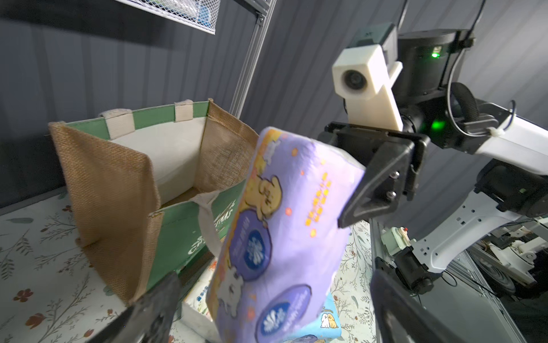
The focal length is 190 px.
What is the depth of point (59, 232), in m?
0.332
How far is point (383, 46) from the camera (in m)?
0.127
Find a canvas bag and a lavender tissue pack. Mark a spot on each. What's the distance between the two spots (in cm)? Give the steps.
Canvas bag: pixel (118, 216), depth ~ 28.9 cm
Lavender tissue pack: pixel (284, 244), depth ~ 10.9 cm
Offset across the image ~ 24.1 cm
Depth offset = 28.9 - 10.9 = 18.0 cm
Straight-line distance = sqrt(offset across the image**2 + depth offset**2) = sqrt(24.1**2 + 18.0**2) = 30.1 cm
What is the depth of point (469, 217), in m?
0.390
